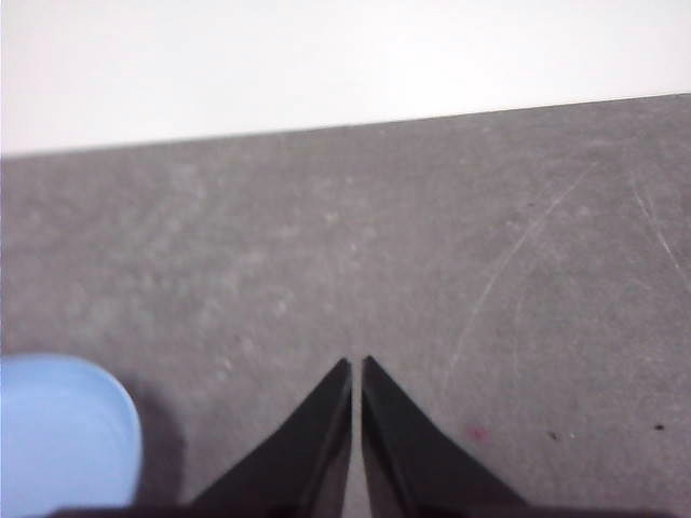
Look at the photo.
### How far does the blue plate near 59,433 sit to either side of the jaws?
6.7 in left

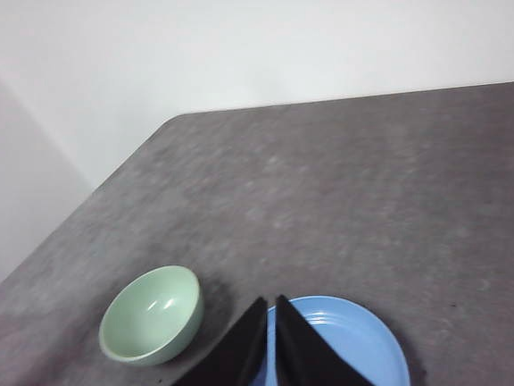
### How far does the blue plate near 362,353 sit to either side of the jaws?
3.8 in right

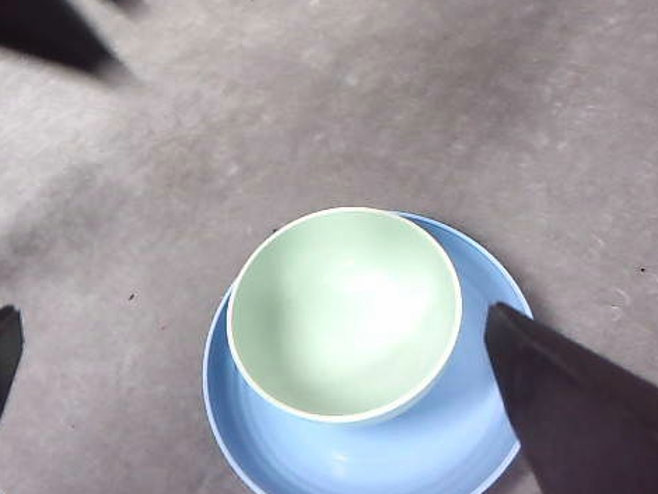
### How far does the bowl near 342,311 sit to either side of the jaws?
2.3 in right

